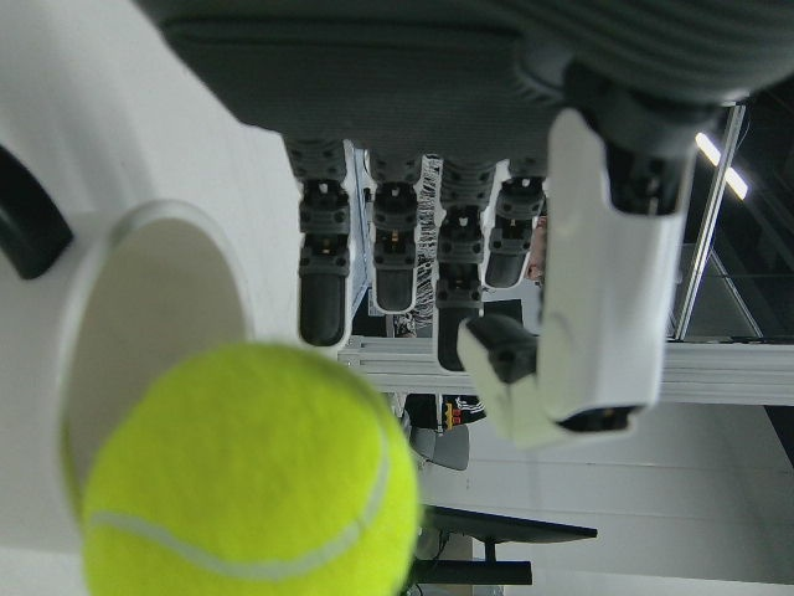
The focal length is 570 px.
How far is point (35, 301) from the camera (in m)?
0.116
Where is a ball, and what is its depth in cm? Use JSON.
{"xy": [257, 477], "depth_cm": 10.3}
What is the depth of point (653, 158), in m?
0.071
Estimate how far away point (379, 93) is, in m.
0.084
